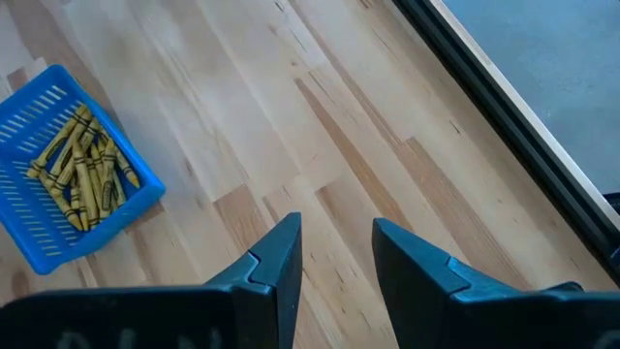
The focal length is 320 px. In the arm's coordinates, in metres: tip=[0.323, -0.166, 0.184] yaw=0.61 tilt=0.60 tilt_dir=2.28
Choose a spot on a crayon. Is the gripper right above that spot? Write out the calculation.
Crayon: at (37, 165)
Where the gripper would land: (340, 243)
Error right in the picture ≈ -0.299 m
Error up in the picture ≈ 0.072 m
Picture right, in the arm's axes = (cos(yaw), sin(yaw)) = (cos(0.61), sin(0.61)) = (0.820, 0.573)
Picture up, in the arm's axes = (-sin(yaw), cos(yaw)) = (-0.573, 0.820)
Move = error right × picture right + error up × picture up = -0.299 × (0.820, 0.573) + 0.072 × (-0.573, 0.820) = (-0.286, -0.112) m
New position = tip + move = (0.323, -0.166) + (-0.286, -0.112) = (0.037, -0.278) m
Length of the move = √((-0.286)² + (-0.112)²) = 0.307 m
Lined up (within 0.02 m)? 0.307 ≥ 0.02, so no
